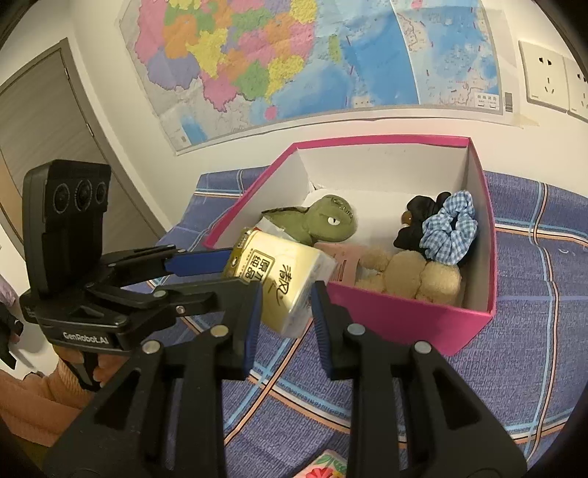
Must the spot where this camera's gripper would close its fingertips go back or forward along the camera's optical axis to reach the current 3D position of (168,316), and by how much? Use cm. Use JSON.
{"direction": "back", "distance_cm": 3.2}

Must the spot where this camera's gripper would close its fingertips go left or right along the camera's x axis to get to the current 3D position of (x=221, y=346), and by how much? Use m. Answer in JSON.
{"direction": "left", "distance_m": 0.024}

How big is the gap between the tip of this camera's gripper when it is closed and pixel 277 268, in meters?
0.016

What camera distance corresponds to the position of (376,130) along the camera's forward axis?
31.5cm

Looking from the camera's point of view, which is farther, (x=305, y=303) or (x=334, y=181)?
(x=334, y=181)

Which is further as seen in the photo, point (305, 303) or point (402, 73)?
point (402, 73)

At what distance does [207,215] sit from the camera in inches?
21.96

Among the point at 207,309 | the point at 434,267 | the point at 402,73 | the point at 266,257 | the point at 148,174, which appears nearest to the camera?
the point at 207,309

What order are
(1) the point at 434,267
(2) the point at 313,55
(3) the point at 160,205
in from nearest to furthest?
(1) the point at 434,267 < (2) the point at 313,55 < (3) the point at 160,205

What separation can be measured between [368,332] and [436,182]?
0.305m

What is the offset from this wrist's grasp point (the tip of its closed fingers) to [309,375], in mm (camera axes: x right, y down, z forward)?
(24, 113, 71)

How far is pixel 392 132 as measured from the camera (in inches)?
11.76

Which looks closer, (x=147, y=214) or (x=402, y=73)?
(x=402, y=73)

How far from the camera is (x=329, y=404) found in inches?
6.68

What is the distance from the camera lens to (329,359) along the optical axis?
0.230ft

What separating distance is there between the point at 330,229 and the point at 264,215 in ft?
0.319

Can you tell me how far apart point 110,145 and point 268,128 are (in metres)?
1.282

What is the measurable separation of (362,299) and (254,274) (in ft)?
0.256

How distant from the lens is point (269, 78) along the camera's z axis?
34.4 centimetres

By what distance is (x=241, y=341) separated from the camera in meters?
0.074

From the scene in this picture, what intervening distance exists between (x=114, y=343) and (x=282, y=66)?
417mm

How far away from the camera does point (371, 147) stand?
304 millimetres

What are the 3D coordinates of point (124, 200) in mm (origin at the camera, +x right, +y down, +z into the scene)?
(-1052, -206, 1197)

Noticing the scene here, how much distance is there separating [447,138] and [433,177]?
0.070 metres

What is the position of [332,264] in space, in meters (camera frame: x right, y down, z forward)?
(0.027, 0.019, 0.130)

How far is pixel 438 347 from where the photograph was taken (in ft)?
0.493

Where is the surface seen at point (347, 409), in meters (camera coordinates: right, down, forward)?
(0.059, 0.167, 0.160)
